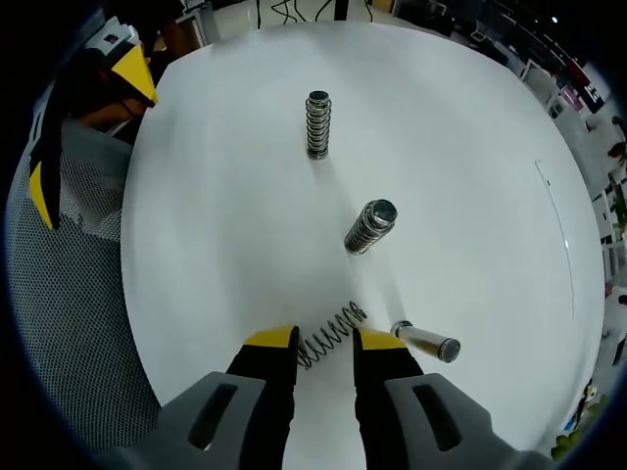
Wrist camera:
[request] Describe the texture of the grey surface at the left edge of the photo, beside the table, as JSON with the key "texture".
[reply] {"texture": "mesh"}
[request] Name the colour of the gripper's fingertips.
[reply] Yellow
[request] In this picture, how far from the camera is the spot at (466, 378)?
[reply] Estimated at 0.113m.
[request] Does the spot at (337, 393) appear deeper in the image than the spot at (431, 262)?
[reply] Nope.
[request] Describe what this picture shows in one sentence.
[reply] A gripper with two fingers reaches over a rounded white table toward a loose coil spring, with a bare metal cylinder and two upright metal pins wrapped in springs nearby.
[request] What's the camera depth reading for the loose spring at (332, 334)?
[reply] The depth is 0.123m.
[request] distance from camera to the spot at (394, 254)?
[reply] Maybe 0.137m.
